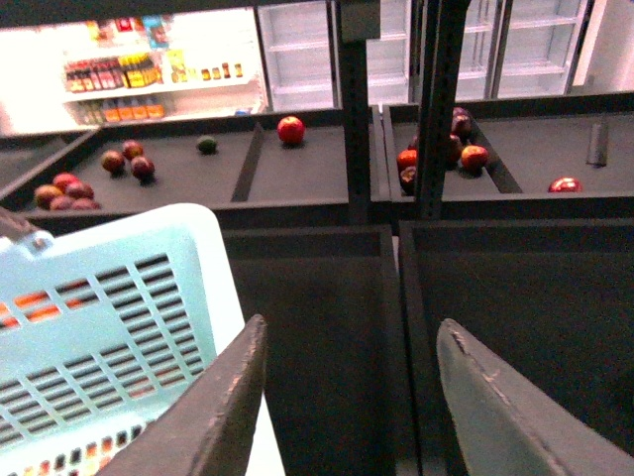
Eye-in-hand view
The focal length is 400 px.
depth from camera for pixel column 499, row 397 About 7.1 centimeters.
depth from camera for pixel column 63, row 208 About 106.5 centimeters.
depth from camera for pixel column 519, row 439 About 6.5 centimeters.
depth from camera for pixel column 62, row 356 About 32.9 centimeters.
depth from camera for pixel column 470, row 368 About 8.0 centimeters.
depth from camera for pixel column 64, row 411 About 36.1 centimeters.
